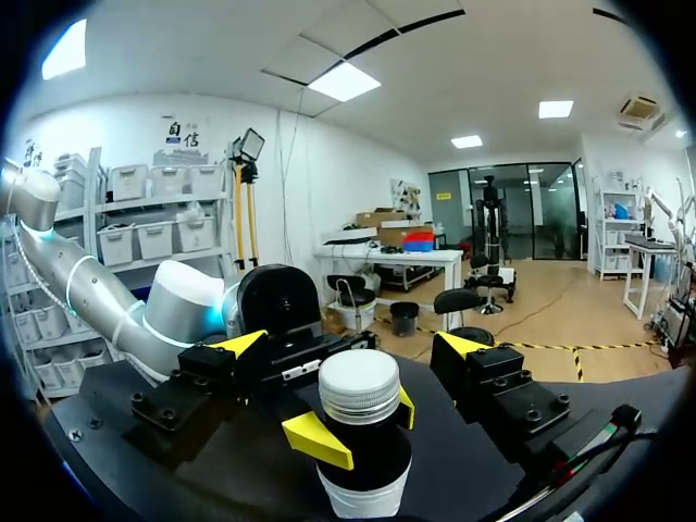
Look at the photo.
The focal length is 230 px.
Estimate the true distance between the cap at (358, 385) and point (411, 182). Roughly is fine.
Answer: 469 cm
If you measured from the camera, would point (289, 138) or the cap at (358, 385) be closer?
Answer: the cap at (358, 385)
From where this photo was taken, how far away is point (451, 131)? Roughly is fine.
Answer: 304 cm
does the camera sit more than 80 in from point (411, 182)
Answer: yep
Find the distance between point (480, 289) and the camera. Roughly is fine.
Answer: 260 cm
